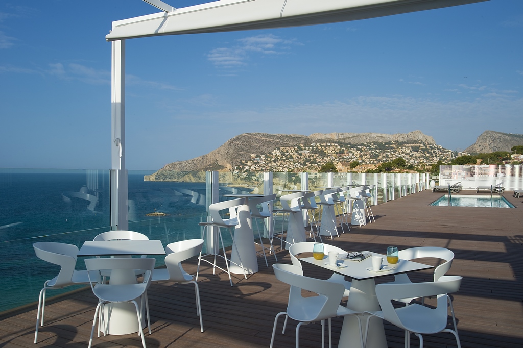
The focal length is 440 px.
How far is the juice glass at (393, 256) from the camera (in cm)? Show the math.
Opposite edges: (392, 246), (392, 264)
True size ≈ 13.3 cm
Size in the image = 264 − 246 = 18 px
Depth = focal length × true size / size in the image = 440 × 13.3 / 18 = 325.1 cm
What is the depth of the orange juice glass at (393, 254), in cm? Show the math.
Opposite edges: (392, 246), (392, 264)
True size ≈ 13.3 cm
Size in the image = 264 − 246 = 18 px
Depth = focal length × true size / size in the image = 440 × 13.3 / 18 = 325.1 cm
